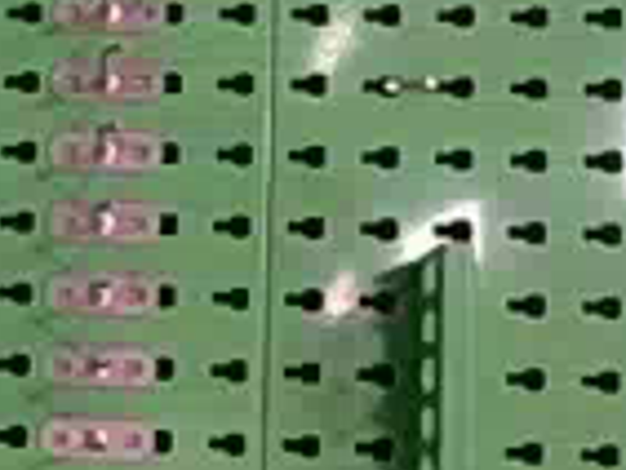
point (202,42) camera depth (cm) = 69.2
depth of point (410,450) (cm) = 65.2
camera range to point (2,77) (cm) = 66.4
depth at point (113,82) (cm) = 67.7
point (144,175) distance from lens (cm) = 67.1
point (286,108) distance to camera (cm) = 69.5
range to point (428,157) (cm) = 70.6
